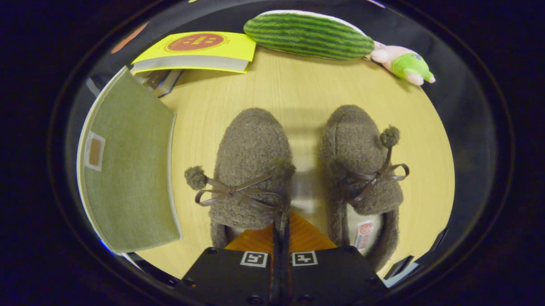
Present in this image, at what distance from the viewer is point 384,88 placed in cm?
22.2

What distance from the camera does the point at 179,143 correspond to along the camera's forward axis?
0.20 metres

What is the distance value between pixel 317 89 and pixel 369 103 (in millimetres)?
104

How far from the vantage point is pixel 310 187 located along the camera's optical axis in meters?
0.17

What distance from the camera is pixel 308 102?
214 mm

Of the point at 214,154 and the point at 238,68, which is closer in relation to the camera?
the point at 214,154

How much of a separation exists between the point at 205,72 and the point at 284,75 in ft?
0.63

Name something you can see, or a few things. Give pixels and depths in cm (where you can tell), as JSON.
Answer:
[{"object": "striped watermelon plush", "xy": [309, 35]}, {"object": "wooden table", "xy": [298, 86], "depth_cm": 22.9}, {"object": "green fabric storage box", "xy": [128, 171]}, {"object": "yellow book", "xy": [200, 48]}]

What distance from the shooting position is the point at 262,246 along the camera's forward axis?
3.11 inches

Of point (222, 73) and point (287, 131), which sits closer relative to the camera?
point (287, 131)

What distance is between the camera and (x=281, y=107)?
21.2 centimetres

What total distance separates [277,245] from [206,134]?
7.49 inches

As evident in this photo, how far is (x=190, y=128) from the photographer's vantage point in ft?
0.68

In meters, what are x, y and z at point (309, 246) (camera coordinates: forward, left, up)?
(0.074, -0.023, -0.072)

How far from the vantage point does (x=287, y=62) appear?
0.26 metres

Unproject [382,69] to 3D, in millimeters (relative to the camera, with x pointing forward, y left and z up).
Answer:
(240, -304, 275)

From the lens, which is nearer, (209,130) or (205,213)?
(205,213)

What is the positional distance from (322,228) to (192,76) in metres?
0.43
